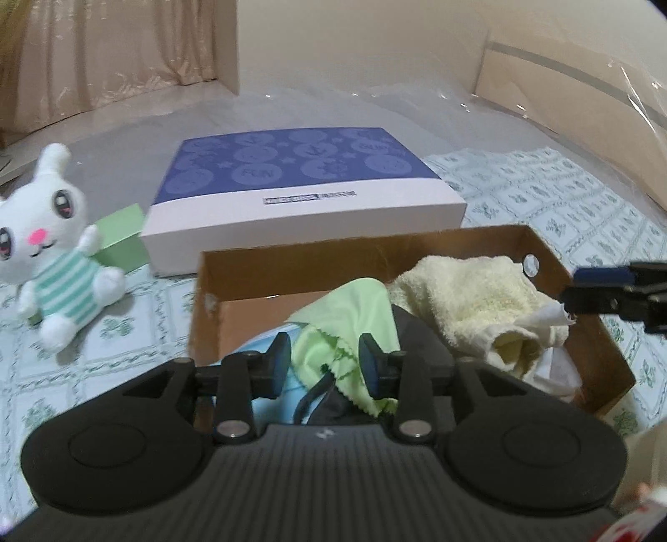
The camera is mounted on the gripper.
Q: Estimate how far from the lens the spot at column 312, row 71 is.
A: approx. 100.6cm
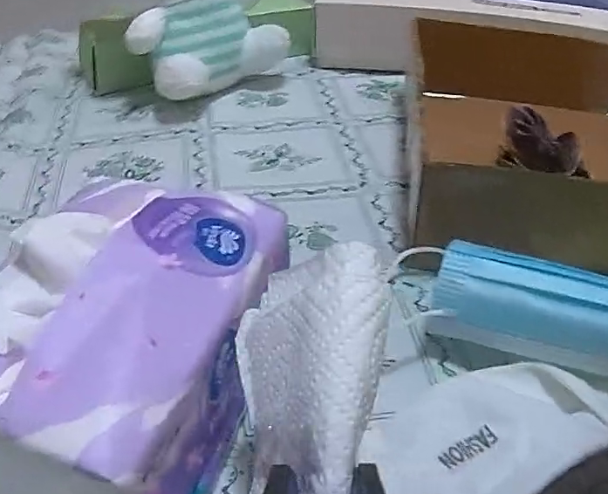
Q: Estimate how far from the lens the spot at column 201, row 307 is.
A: approx. 21.5cm
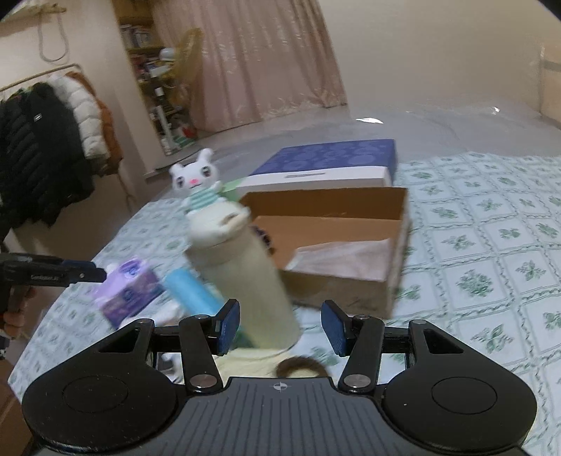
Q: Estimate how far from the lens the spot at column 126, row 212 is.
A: approx. 163.6cm
